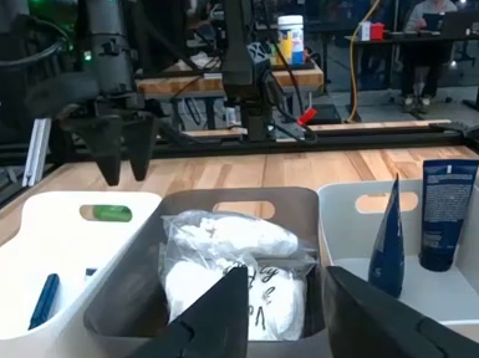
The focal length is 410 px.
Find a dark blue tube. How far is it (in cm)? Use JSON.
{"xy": [449, 174], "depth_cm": 33.8}
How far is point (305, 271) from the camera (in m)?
0.309
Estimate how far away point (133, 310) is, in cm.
29.4
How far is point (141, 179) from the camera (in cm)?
49.2
